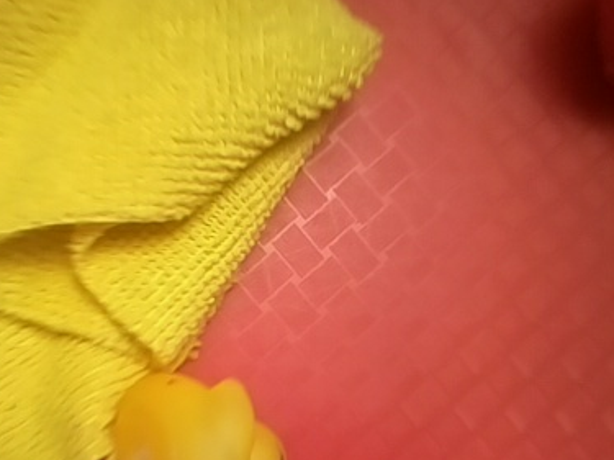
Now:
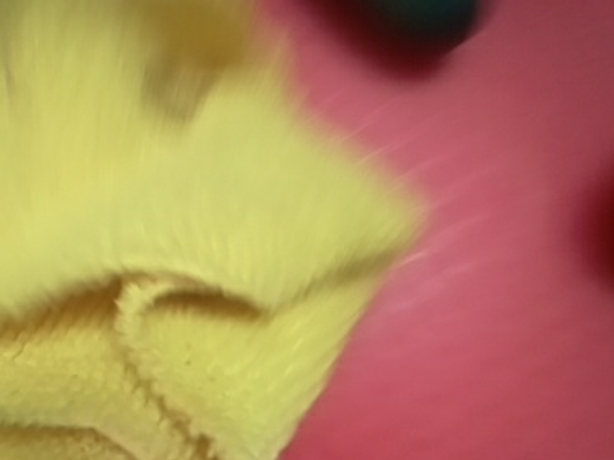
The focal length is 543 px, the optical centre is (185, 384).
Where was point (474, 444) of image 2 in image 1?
[465, 325]
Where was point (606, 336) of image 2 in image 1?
[585, 180]
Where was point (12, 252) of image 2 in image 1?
moved
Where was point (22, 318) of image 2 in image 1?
moved
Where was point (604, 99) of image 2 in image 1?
out of view
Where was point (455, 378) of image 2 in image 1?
[433, 251]
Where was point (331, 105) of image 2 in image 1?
out of view
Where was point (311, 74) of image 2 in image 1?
out of view
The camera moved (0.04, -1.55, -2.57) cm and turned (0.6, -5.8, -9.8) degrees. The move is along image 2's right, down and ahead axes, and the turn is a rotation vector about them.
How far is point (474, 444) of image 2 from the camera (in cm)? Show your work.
Same point in image 1: (465, 325)
Lens distortion: too large to triangulate
Estimated depth ≈ 13.5 cm
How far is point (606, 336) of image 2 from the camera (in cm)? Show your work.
Same point in image 1: (585, 180)
Lens distortion: too large to triangulate
Estimated depth ≈ 13.0 cm
